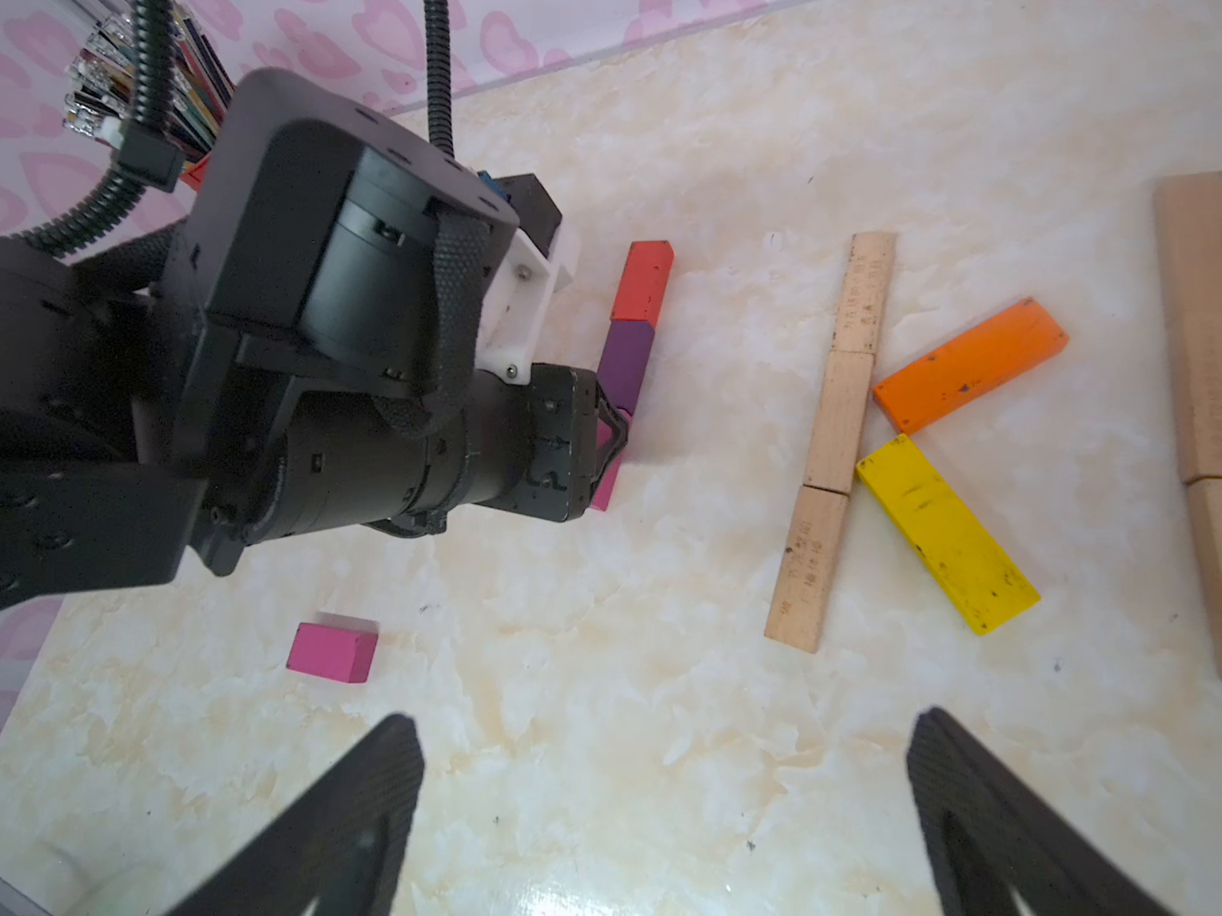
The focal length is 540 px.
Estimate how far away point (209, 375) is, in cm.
13.1
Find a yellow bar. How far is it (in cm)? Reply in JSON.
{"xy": [946, 534], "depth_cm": 25.6}
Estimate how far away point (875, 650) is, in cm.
26.2
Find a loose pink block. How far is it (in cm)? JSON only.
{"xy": [332, 651], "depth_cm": 35.7}
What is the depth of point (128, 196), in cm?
15.1
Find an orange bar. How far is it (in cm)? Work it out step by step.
Pixel: (971, 365)
Opposite edges: (955, 337), (985, 393)
Apparent size = sqrt((985 - 955)^2 + (393 - 337)^2) = 64 px
Real size ≈ 3.1 cm
Distance from the camera = focal length * real size / apparent size = 540 * 3.1 / 64 = 26.2 cm
